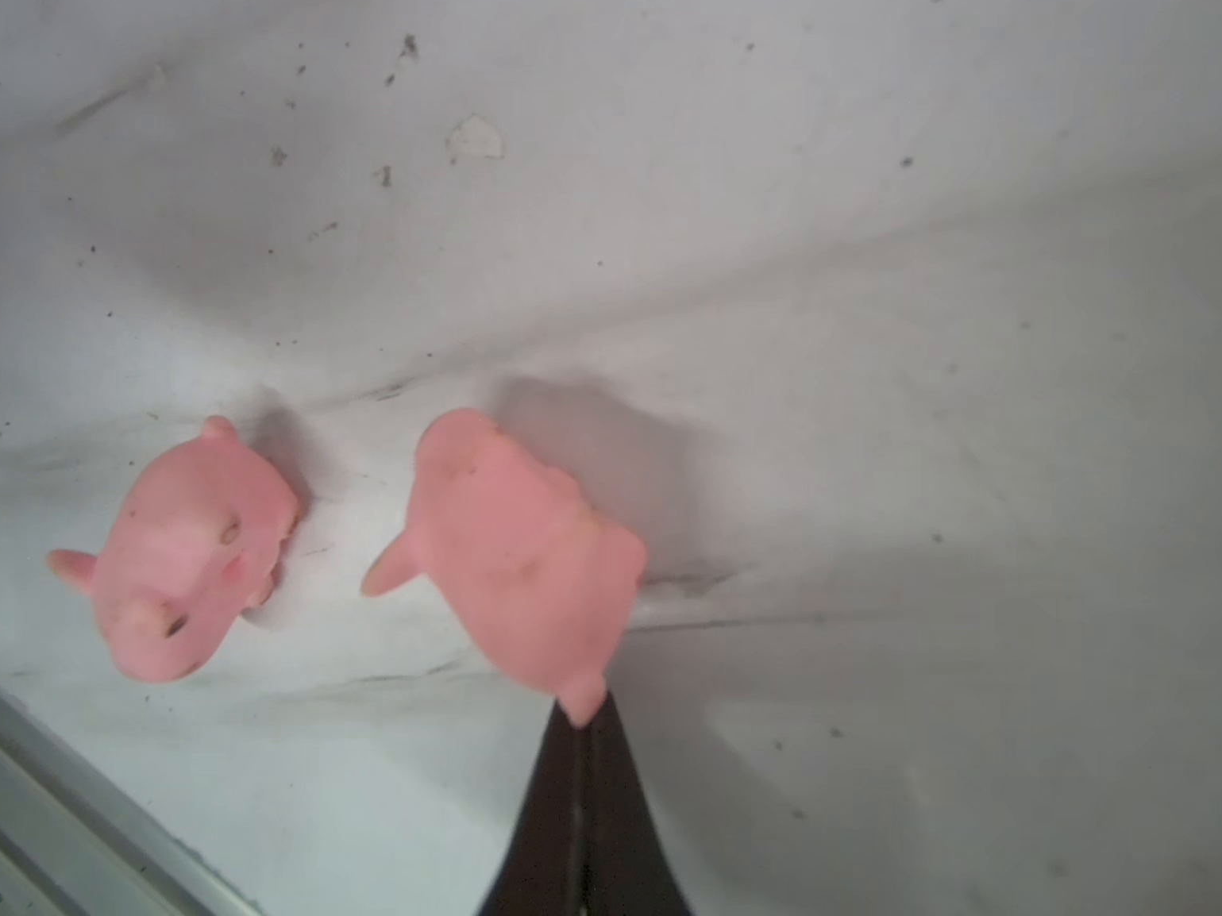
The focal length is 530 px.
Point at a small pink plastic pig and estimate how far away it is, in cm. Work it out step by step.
Position in the image: (183, 567)
Edge pixels: (129, 493), (238, 615)
Size in the image = sqrt((238 - 129)**2 + (615 - 493)**2) = 164 px
Physical size ~ 3.2 cm
Depth = focal length * physical size / size in the image = 530 * 3.2 / 164 = 10.3 cm
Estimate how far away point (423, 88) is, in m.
0.111
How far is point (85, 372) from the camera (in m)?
0.144
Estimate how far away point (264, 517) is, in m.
0.112
